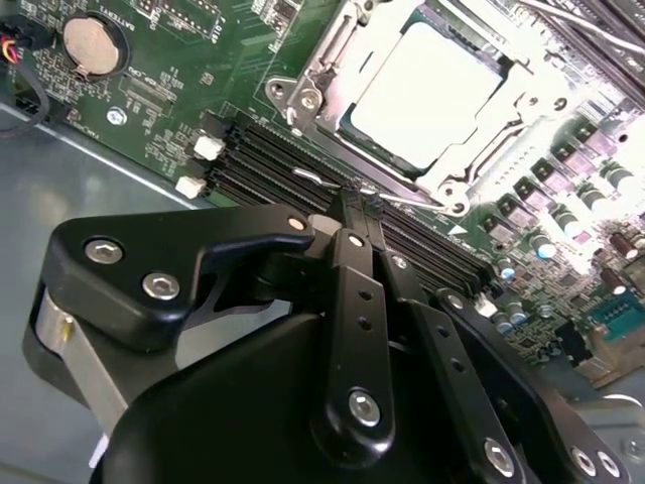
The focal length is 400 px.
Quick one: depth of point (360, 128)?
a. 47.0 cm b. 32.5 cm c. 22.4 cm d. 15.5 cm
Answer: d
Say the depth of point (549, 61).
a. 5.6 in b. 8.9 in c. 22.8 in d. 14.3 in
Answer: a
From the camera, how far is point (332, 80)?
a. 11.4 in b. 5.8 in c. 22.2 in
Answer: b
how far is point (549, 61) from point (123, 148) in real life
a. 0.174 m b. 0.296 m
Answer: a
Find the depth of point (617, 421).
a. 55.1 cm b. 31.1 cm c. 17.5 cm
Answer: c
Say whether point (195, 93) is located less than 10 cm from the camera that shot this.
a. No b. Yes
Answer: a
